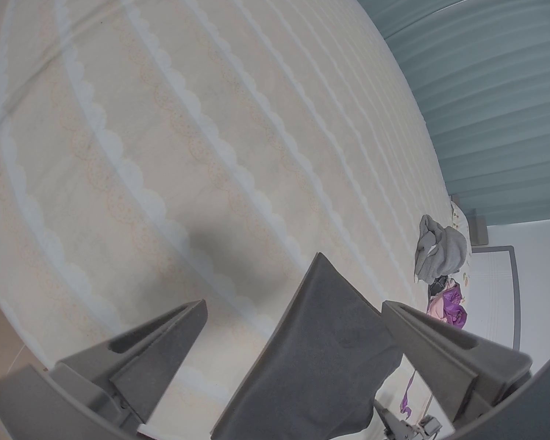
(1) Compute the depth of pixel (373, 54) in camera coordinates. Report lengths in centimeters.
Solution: Approximately 46.8 centimeters.
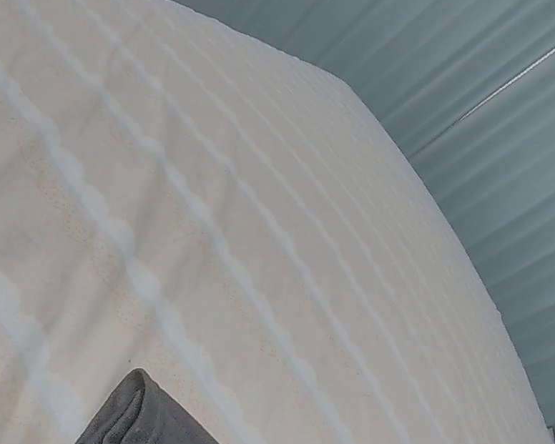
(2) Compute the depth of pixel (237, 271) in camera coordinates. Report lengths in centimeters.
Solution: Approximately 26.2 centimeters.
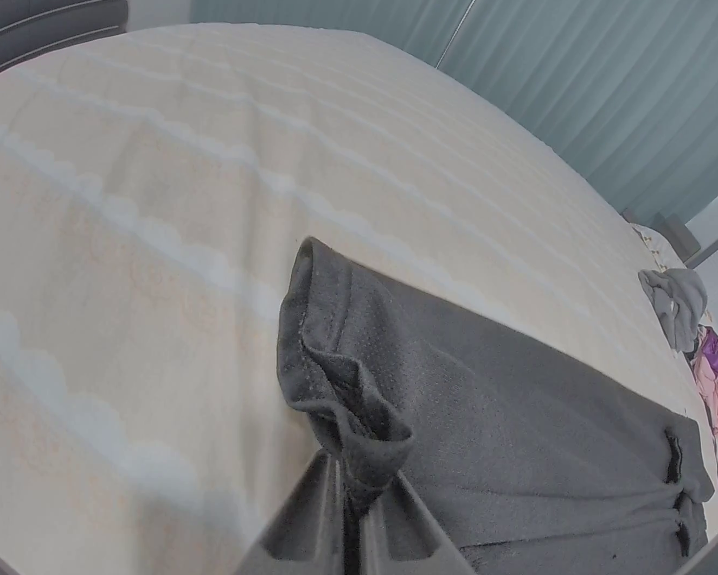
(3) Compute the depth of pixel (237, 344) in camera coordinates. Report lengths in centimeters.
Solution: Approximately 10.4 centimeters.
